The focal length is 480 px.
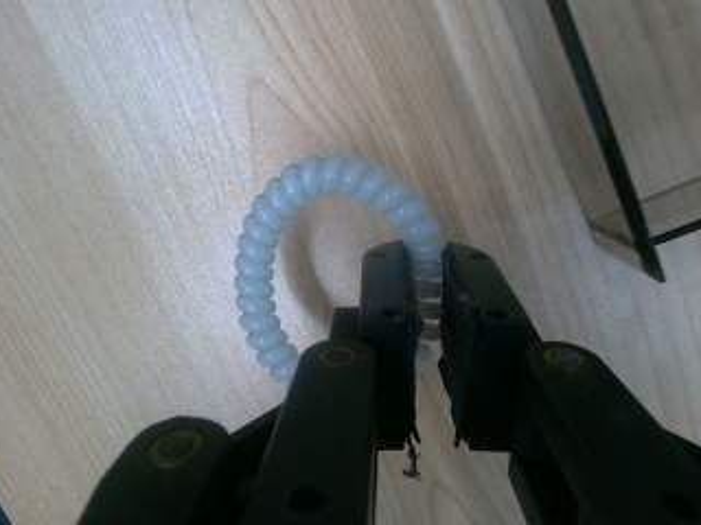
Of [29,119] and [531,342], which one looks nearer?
[531,342]

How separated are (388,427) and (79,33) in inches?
4.97

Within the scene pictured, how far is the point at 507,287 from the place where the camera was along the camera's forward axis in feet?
0.273

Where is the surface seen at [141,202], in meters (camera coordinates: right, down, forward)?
(-0.058, -0.017, 0.135)

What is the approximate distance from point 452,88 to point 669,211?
2.75 inches

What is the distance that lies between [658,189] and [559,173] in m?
0.028

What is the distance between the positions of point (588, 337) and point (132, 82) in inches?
5.74

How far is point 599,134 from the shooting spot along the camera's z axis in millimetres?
74

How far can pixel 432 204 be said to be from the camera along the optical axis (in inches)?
5.16

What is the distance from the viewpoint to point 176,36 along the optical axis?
0.127m

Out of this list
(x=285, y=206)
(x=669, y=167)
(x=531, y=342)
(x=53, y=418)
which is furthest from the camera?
(x=53, y=418)

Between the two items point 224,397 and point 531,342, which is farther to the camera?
point 224,397

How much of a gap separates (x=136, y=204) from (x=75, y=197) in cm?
1.7

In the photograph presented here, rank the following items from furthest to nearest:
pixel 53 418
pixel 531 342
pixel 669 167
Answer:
pixel 53 418 > pixel 669 167 > pixel 531 342

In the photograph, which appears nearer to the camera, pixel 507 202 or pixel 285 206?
pixel 285 206

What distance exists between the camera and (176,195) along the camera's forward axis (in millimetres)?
134

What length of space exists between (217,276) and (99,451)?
0.067 metres

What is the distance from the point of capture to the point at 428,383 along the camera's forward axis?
0.135 metres

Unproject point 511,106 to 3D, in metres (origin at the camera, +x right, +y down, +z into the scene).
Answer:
(0.043, -0.042, 0.126)

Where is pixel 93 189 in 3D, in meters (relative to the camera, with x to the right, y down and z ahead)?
(-0.071, -0.020, 0.134)

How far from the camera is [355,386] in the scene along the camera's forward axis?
0.066 meters

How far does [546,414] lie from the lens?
0.062m

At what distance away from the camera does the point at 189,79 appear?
0.128 metres
